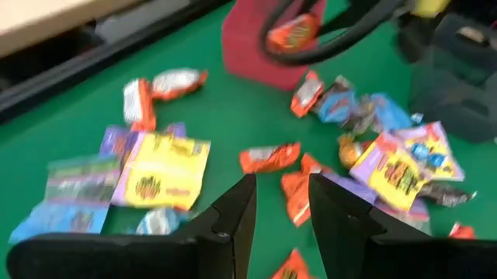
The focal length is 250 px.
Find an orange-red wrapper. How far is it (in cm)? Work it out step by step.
Position in the image: (265, 159)
Edge pixels: (241, 162), (298, 155)
Size in the image = √((298 − 241)² + (162 − 155)²) = 57 px
Actual size ≈ 6.9 cm
Depth = focal length × actual size ÷ size in the image = 250 × 6.9 ÷ 57 = 30.3 cm
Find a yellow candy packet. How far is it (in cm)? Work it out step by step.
Position in the image: (165, 167)
Edge pixels: (125, 165), (201, 180)
Size in the image = √((201 − 125)² + (180 − 165)²) = 77 px
Actual size ≈ 7.8 cm
Depth = focal length × actual size ÷ size in the image = 250 × 7.8 ÷ 77 = 25.3 cm
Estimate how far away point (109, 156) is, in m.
0.262
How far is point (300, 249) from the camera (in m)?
0.257
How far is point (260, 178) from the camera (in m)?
0.291
